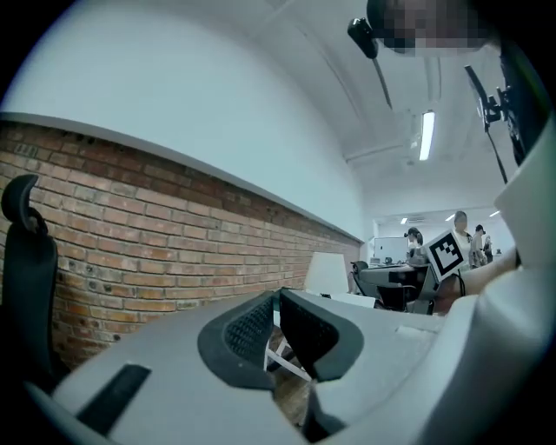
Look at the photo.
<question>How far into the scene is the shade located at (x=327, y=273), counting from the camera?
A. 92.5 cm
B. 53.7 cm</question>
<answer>B</answer>
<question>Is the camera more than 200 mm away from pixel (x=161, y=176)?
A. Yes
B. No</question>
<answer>A</answer>
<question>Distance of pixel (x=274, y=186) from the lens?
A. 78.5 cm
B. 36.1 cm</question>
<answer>A</answer>
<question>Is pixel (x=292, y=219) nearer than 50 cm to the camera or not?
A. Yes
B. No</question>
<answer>B</answer>
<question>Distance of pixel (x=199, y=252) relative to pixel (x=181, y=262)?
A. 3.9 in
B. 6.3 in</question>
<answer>A</answer>
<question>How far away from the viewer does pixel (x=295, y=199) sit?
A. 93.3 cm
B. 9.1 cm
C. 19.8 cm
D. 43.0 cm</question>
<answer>A</answer>
